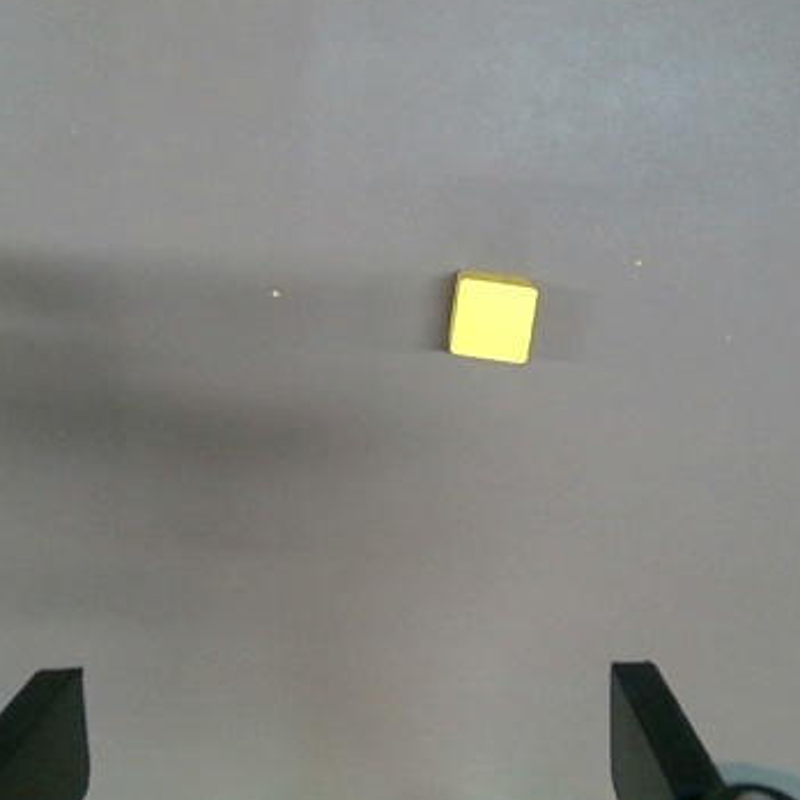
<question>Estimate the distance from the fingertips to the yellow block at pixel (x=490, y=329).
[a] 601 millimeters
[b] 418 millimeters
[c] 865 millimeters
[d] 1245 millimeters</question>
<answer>b</answer>
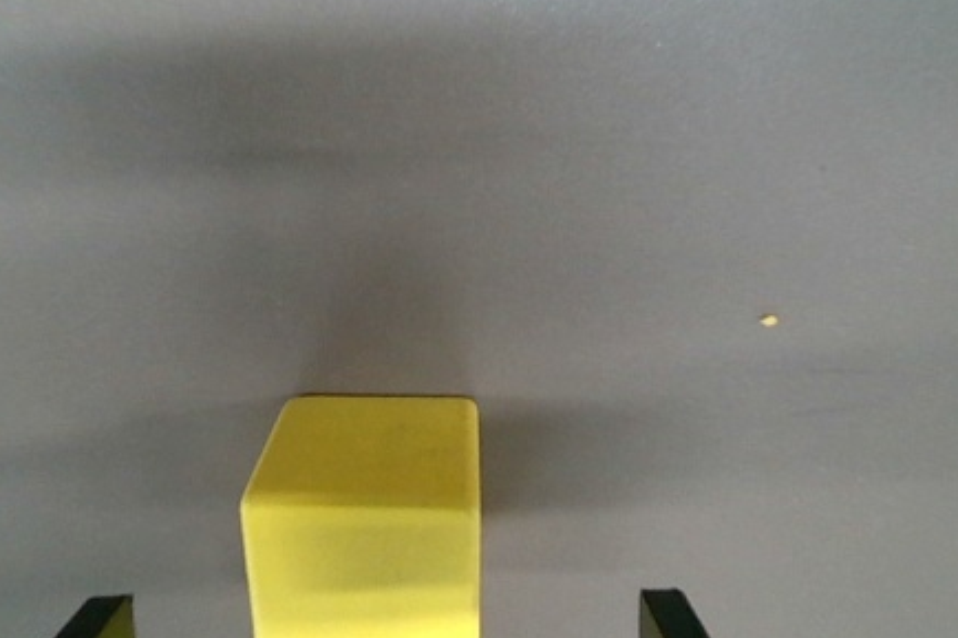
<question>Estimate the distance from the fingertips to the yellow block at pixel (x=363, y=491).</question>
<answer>27 millimeters</answer>
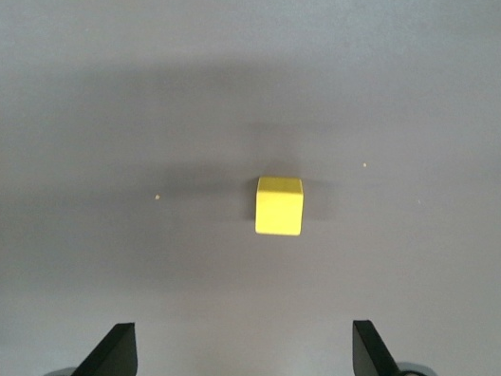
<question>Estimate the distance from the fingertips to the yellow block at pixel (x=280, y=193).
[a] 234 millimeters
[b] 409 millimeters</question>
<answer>a</answer>
